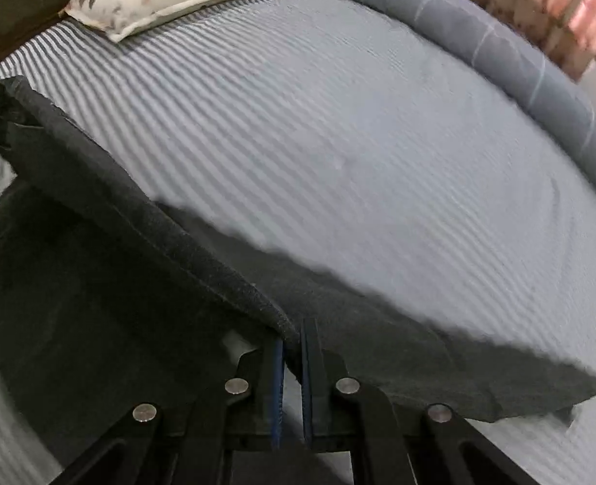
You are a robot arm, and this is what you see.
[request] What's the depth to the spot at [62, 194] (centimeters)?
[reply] 16.9
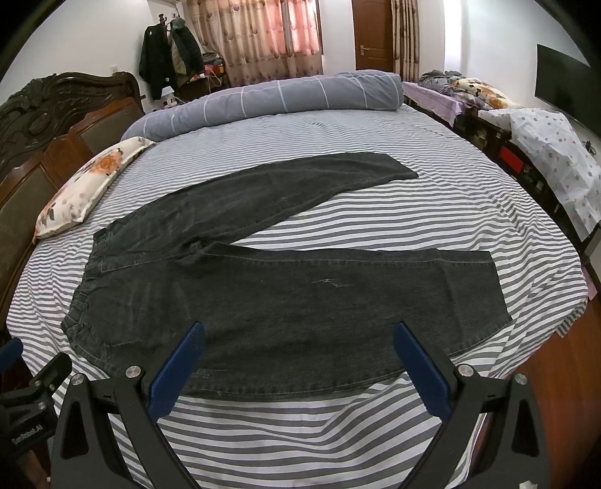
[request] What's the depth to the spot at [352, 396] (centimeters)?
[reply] 22.2
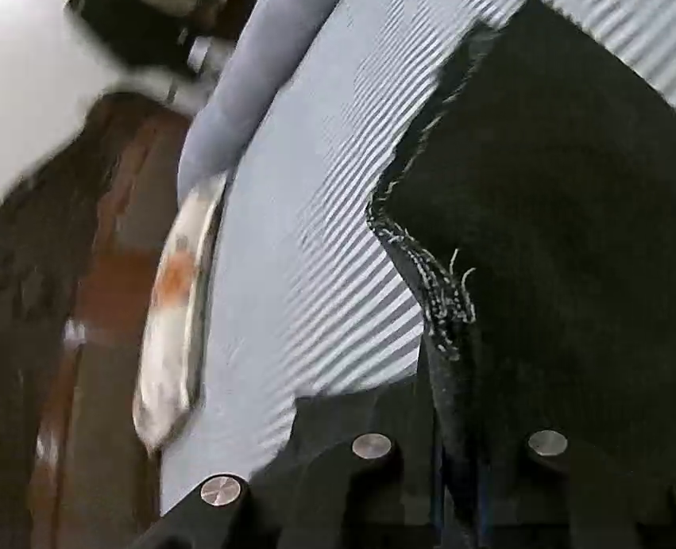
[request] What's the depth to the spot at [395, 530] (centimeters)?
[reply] 6.9
